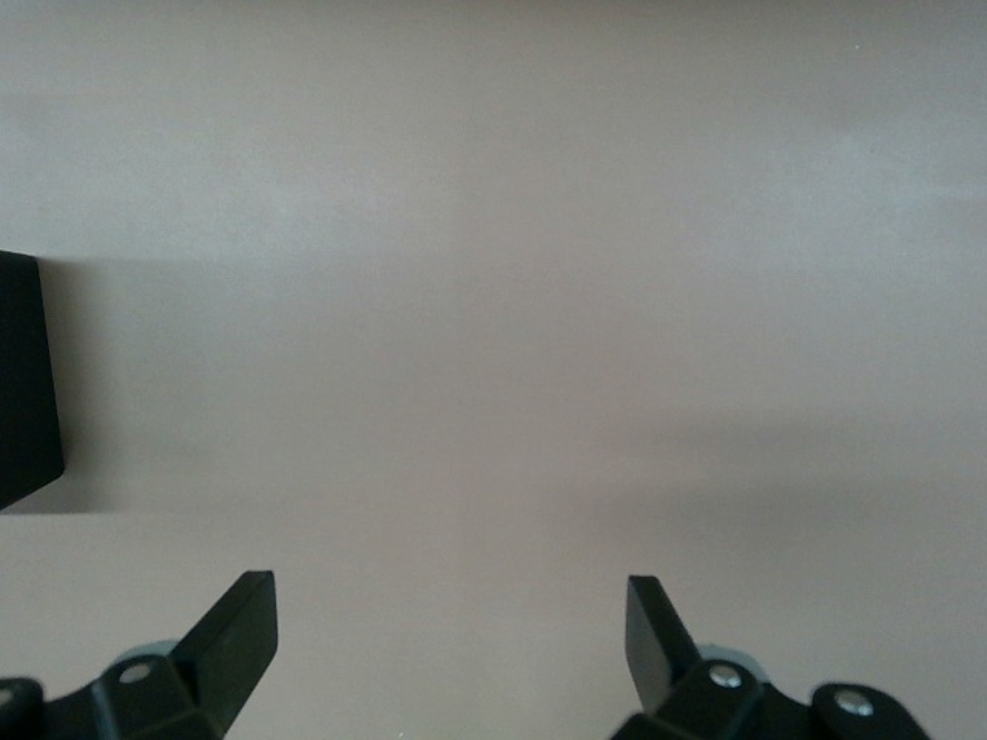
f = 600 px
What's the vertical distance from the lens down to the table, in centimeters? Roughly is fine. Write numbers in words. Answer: fifty-eight centimetres
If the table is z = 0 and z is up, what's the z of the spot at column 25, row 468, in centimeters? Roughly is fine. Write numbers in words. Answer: six centimetres
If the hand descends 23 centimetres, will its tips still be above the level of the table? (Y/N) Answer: Y
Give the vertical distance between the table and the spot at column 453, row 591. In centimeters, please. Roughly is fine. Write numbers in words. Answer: zero centimetres
